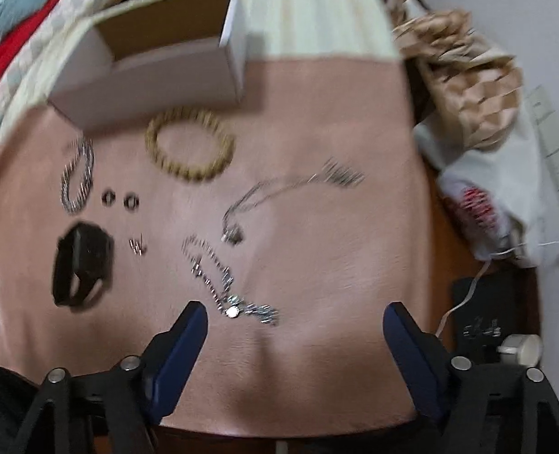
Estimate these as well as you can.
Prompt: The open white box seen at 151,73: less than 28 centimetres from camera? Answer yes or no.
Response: yes

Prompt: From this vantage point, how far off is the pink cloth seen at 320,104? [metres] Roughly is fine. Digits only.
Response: 0.22

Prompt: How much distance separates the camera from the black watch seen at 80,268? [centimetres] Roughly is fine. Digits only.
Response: 17

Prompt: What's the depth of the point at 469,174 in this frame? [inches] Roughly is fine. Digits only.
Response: 20

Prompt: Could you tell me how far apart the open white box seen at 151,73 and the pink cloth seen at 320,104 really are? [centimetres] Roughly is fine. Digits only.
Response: 14

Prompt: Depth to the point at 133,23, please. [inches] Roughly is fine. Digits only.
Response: 9

